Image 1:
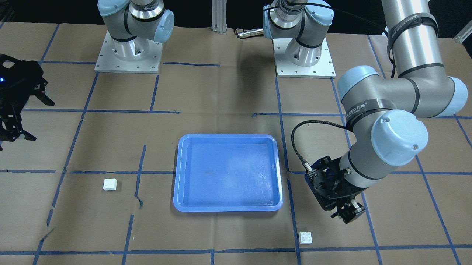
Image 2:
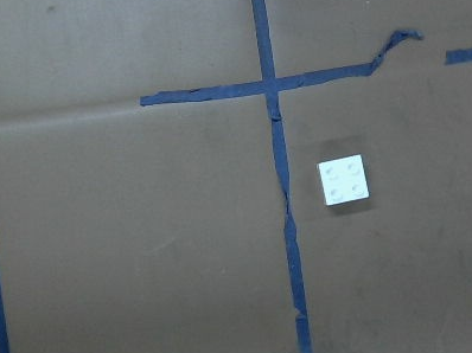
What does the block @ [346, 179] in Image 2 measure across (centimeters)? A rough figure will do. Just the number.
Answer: 3
